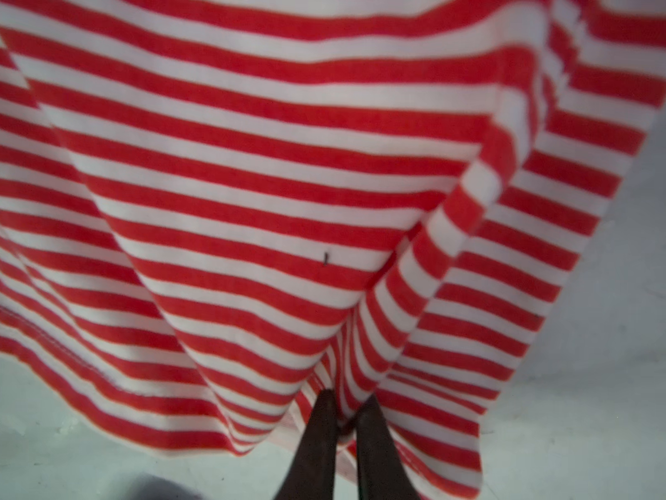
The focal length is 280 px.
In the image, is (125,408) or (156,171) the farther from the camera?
(125,408)

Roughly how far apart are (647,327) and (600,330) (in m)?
0.012

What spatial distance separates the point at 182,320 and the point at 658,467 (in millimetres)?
167

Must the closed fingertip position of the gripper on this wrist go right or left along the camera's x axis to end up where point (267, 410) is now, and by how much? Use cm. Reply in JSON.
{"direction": "left", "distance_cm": 2.5}

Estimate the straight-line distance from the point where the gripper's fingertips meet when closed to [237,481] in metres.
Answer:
0.088

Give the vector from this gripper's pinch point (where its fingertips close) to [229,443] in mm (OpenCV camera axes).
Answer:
(-43, 18, 11)

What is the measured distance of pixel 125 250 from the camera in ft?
0.267

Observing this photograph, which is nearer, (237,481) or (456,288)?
(456,288)

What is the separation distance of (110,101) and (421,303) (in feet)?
0.298

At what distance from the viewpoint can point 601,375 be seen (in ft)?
0.288

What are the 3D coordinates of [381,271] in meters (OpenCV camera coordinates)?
(0.014, 0.005, 0.078)

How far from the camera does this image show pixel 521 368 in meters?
0.092

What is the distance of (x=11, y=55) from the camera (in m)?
0.068

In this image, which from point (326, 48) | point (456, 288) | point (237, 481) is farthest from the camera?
point (237, 481)

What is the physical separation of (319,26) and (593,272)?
9.5 cm

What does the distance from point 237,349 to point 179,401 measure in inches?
1.29

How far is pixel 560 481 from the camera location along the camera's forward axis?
0.104m

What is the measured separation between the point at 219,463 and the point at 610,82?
0.191m

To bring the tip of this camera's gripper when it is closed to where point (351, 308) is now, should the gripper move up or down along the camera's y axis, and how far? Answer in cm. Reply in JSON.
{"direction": "up", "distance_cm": 3.3}

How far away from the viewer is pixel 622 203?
71mm

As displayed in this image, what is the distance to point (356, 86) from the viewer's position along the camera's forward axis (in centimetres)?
6.0

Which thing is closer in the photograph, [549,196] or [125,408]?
[549,196]

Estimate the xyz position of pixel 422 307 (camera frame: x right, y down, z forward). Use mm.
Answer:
(24, 15, 76)

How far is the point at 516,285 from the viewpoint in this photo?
0.078 metres

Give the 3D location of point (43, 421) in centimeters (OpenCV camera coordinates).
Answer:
(-15.1, 8.3, 15.4)

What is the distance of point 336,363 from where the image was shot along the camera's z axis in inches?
3.51

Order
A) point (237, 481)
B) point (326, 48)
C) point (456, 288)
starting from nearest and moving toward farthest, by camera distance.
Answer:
point (326, 48) < point (456, 288) < point (237, 481)
